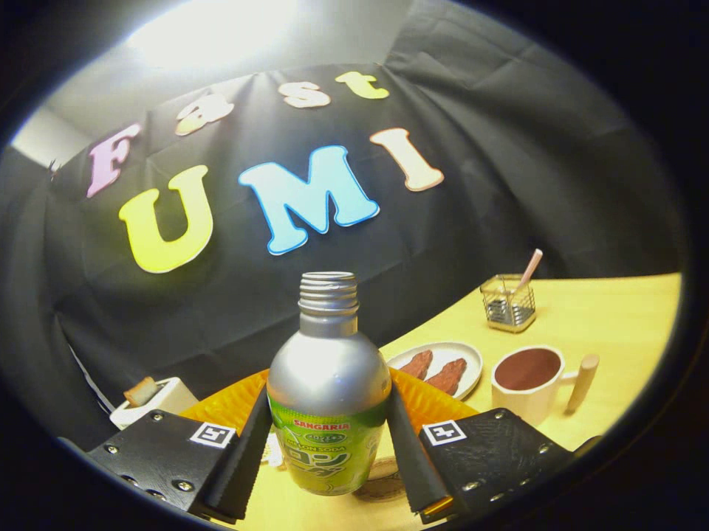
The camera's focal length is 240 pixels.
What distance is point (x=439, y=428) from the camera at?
65 millimeters
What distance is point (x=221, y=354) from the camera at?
511 millimeters
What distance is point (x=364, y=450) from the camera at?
93 millimeters
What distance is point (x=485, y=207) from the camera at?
799 millimeters
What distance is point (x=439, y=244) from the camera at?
707 millimeters
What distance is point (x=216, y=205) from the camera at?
542 millimeters
